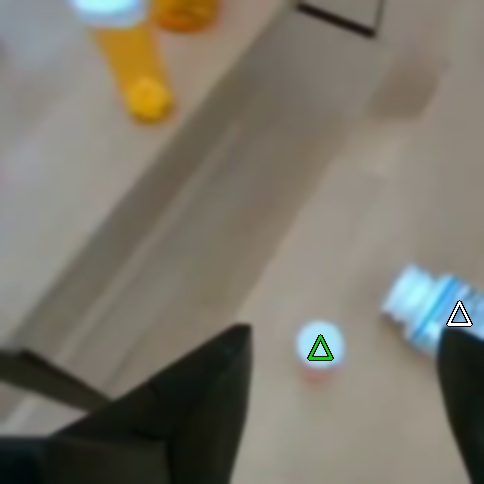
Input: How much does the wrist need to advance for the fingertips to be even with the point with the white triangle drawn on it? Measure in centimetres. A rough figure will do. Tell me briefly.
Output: Still 18 cm.
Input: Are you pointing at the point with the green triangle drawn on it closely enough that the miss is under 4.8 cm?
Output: No
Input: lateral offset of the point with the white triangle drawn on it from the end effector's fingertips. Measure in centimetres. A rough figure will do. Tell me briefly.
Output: Best guess: 9 cm to the right.
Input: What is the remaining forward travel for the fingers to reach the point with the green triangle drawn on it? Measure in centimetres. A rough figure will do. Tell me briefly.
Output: 14 cm forward.
